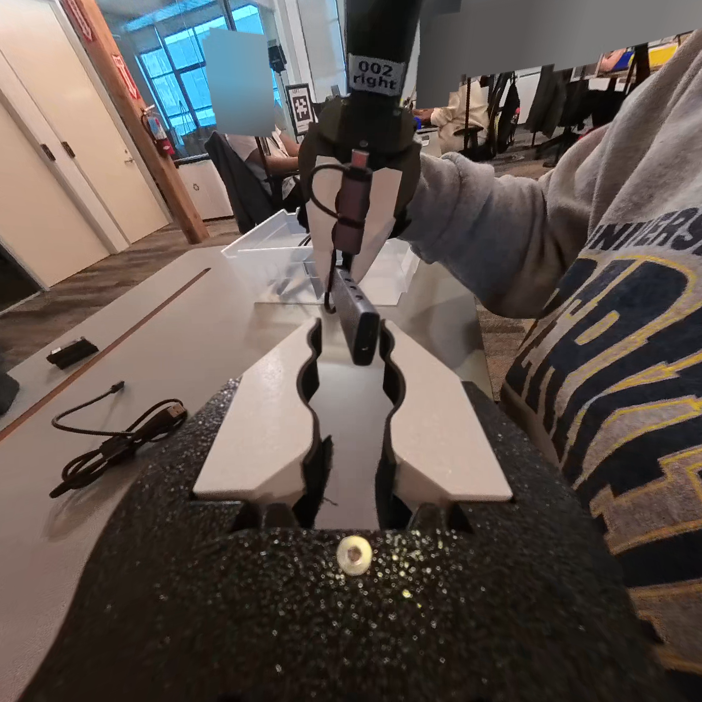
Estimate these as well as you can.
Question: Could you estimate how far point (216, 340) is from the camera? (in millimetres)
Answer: It's 462 millimetres away.

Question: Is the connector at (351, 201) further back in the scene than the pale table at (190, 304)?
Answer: No

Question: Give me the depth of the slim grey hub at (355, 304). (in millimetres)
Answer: Roughly 125 millimetres.

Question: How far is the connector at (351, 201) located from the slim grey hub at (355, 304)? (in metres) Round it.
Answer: Around 0.07 metres, point to point.

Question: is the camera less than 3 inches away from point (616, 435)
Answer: No

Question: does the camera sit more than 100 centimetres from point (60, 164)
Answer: Yes

